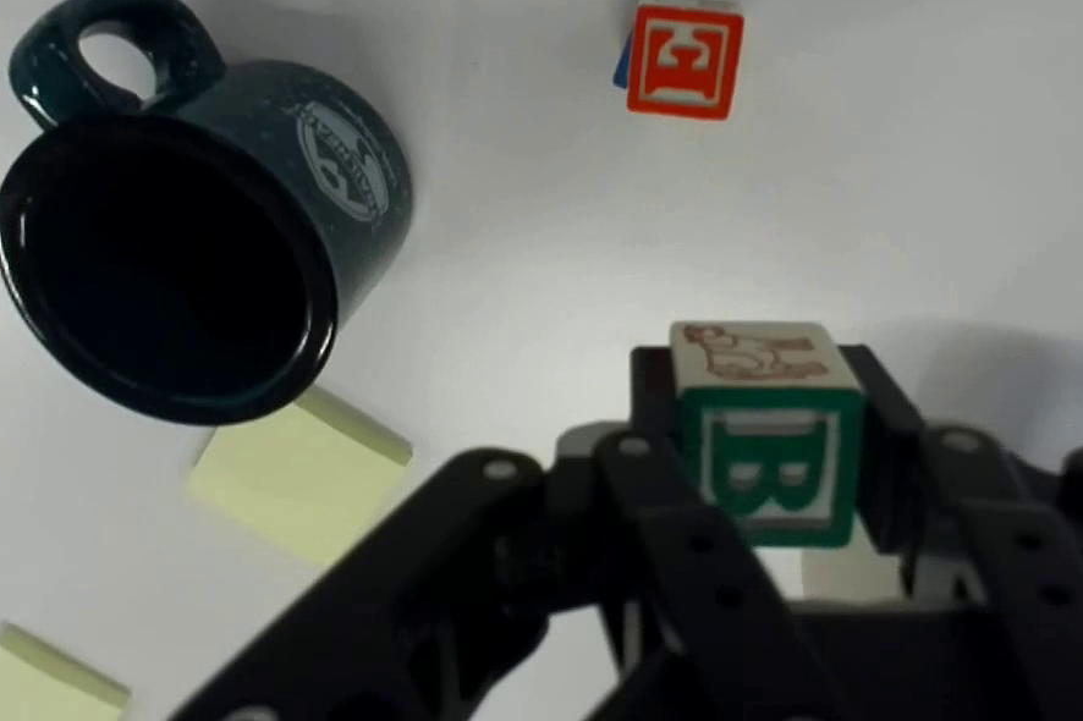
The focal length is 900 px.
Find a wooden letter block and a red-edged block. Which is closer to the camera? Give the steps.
Wooden letter block: at (763, 376), depth ≈ 15.1 cm
Red-edged block: at (687, 34), depth ≈ 23.3 cm
Depths: 15.1 < 23.3
Closer: wooden letter block
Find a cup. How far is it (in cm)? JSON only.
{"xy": [203, 205], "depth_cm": 27.7}
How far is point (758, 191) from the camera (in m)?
0.325
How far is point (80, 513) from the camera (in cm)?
44.0
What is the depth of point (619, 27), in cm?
30.5
